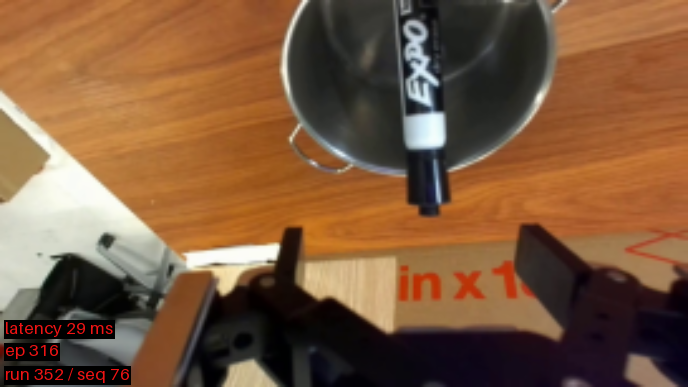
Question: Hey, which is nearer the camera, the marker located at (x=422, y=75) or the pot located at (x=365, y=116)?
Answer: the marker

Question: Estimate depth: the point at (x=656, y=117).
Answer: 21.1 cm

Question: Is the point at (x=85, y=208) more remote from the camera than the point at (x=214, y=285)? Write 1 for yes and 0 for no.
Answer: 1

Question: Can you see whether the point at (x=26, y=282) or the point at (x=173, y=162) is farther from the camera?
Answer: the point at (x=26, y=282)

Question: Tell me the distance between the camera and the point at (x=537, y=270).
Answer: 13.9 cm

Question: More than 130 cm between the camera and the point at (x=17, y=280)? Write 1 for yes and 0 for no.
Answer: 1

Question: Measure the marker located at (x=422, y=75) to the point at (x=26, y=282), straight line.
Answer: 307.3 cm

